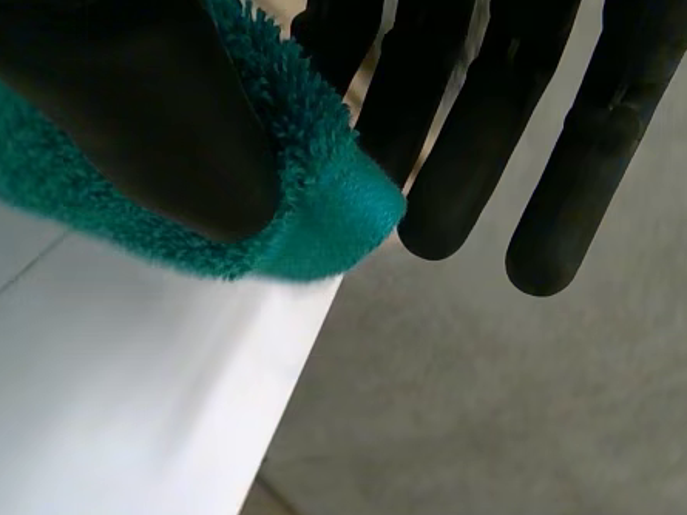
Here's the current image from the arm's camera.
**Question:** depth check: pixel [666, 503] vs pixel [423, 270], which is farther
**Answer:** pixel [666, 503]

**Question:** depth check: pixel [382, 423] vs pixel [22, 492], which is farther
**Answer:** pixel [382, 423]

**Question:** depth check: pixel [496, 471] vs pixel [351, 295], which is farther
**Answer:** pixel [496, 471]

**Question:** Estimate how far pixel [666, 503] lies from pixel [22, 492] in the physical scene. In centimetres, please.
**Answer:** 106.6 centimetres

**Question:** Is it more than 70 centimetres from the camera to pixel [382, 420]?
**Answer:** yes

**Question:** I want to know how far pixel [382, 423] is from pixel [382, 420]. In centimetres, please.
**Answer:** 0.9 centimetres

